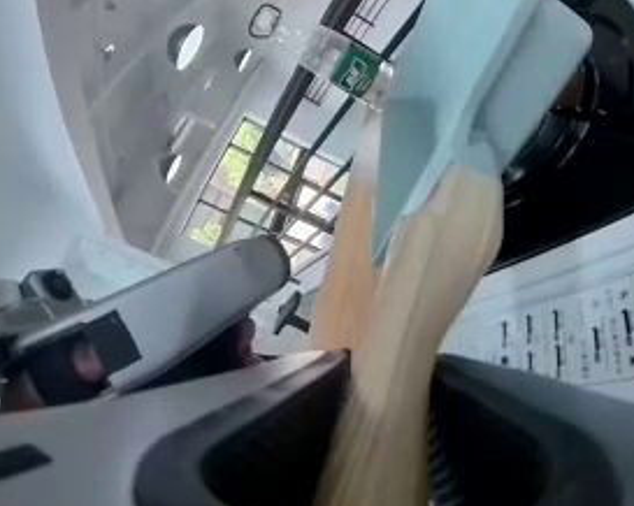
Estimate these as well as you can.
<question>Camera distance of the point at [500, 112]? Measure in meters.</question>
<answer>0.102 meters from the camera.</answer>
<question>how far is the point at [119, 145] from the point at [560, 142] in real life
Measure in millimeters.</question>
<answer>Around 5219 millimeters, point to point.</answer>
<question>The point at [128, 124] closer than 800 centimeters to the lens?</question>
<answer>Yes.</answer>
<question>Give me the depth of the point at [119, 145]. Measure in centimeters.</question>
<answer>I'd say 438.0 centimeters.</answer>
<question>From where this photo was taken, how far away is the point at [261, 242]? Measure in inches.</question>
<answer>5.4 inches, roughly.</answer>
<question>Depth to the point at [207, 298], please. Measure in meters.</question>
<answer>About 0.126 meters.</answer>
